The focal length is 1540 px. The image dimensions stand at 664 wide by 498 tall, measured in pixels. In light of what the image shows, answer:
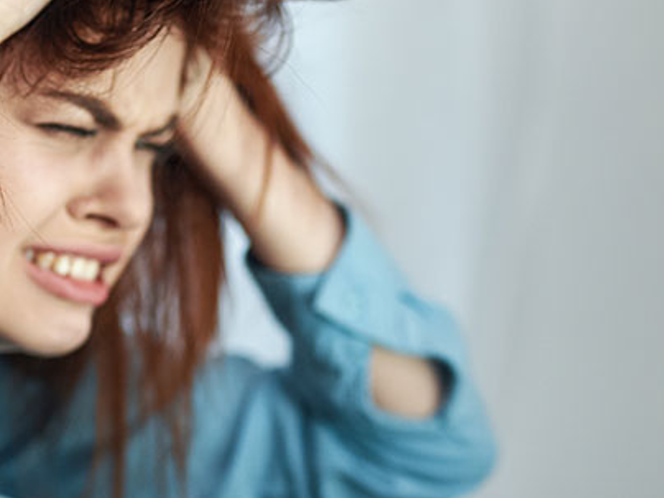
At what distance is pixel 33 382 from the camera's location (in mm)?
1126

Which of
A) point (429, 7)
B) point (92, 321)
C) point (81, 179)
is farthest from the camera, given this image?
point (429, 7)

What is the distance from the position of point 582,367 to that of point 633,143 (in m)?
0.28

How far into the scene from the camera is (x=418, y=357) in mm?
1145

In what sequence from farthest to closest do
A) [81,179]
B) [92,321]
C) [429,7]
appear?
1. [429,7]
2. [92,321]
3. [81,179]

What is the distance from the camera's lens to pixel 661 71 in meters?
1.85

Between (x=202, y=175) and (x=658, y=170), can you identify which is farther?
(x=658, y=170)

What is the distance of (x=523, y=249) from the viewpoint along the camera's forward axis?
181cm

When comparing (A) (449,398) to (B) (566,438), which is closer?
(A) (449,398)

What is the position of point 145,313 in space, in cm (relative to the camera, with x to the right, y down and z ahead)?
(-13, 5, 110)

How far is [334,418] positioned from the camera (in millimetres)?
1148

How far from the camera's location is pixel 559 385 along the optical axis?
1864mm

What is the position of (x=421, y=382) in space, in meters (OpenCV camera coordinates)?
(0.07, 0.10, 1.15)

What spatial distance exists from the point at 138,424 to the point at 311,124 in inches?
28.3

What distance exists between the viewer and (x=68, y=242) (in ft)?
2.91

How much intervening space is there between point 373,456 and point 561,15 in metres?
0.88

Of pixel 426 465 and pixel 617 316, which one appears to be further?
pixel 617 316

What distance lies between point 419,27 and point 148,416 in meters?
0.78

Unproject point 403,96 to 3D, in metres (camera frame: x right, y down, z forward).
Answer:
(0.08, -0.18, 1.77)

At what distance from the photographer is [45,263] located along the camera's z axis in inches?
35.2

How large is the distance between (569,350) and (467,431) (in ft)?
2.37

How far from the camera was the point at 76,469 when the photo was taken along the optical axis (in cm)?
116

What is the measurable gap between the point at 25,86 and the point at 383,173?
0.97m
